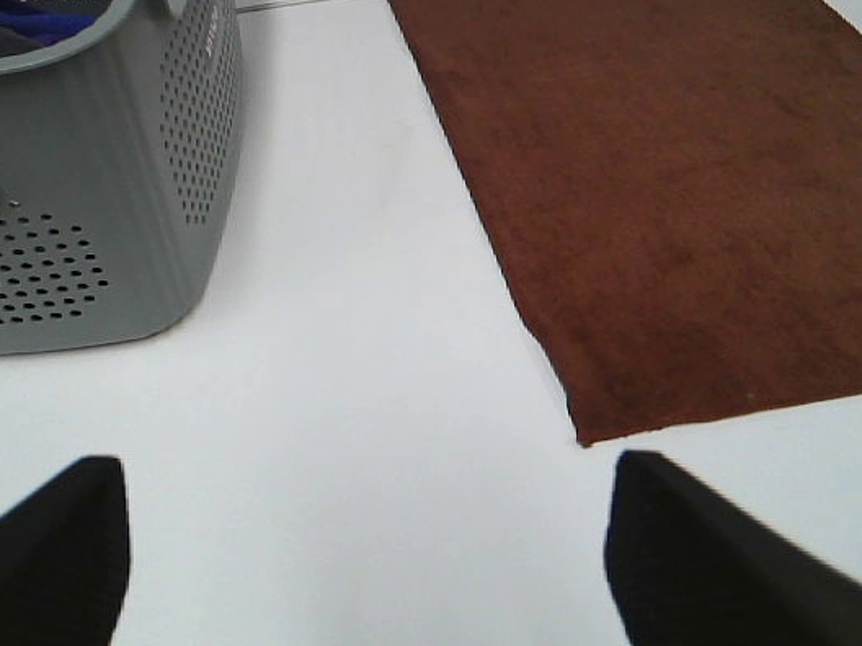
Find: distance between gripper tips and the basket near (95, 141). I need it in centimeters. -> 28.2
